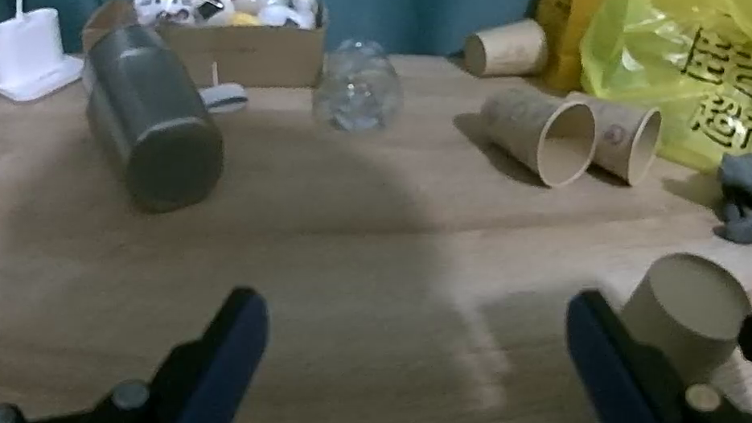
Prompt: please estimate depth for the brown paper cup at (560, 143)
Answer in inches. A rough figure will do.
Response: The brown paper cup at (560, 143) sits about 16 in away.

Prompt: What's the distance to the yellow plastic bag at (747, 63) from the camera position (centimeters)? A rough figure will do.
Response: Around 42 cm.

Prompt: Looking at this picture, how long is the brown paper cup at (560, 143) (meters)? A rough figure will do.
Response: around 0.10 m

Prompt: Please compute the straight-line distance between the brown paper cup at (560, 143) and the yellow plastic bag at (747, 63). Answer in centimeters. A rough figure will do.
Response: About 24 cm apart.

